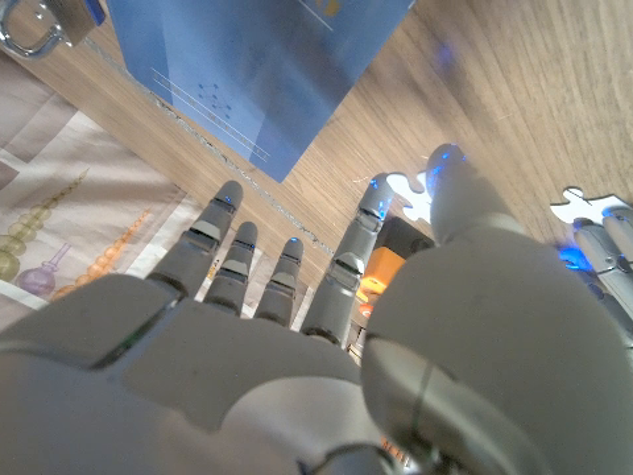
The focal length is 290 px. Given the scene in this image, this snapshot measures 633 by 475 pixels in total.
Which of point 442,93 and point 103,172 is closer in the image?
point 442,93

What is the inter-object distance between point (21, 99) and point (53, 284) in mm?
279

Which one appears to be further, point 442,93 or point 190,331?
point 442,93

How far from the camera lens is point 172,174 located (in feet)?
1.759

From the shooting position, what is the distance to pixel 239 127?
25.0cm

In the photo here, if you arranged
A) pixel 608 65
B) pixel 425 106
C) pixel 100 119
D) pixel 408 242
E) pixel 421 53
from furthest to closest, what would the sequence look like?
1. pixel 100 119
2. pixel 408 242
3. pixel 425 106
4. pixel 421 53
5. pixel 608 65

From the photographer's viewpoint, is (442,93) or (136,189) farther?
(136,189)

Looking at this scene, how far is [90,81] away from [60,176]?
199 mm

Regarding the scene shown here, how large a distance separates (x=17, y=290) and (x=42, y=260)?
53 mm

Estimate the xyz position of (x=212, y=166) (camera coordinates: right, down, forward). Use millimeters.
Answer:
(-146, -91, 412)

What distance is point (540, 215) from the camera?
0.203 meters

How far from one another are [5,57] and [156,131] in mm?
298

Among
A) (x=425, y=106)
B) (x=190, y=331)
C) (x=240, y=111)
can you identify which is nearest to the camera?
(x=190, y=331)

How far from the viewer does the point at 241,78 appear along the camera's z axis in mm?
200

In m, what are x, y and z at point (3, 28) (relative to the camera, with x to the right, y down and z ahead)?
(-0.214, -0.131, 0.198)

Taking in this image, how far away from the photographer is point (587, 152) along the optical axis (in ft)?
0.511

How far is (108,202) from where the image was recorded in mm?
513

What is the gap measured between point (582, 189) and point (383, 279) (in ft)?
0.476

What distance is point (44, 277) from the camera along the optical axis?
1.513 ft

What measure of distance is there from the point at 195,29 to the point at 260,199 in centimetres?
25.1

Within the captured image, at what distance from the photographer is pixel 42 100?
0.479 m

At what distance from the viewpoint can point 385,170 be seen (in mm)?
241

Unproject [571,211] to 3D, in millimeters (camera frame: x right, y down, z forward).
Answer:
(157, -14, 187)
